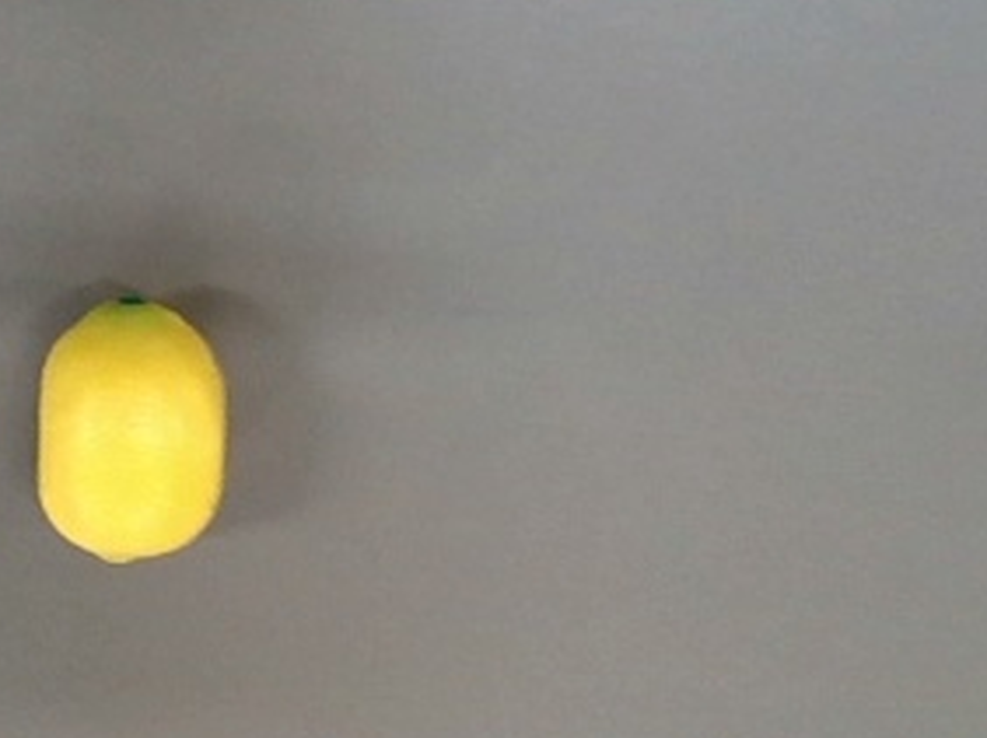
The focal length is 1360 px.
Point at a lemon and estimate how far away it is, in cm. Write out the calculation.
Location: (131, 379)
Edge pixels: (133, 299), (133, 557)
Size in the image = 557 - 299 = 258 px
Physical size ~ 8.2 cm
Depth = focal length * physical size / size in the image = 1360 * 8.2 / 258 = 43.2 cm
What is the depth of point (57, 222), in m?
0.45
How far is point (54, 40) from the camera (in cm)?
43.6
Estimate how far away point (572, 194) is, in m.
0.45
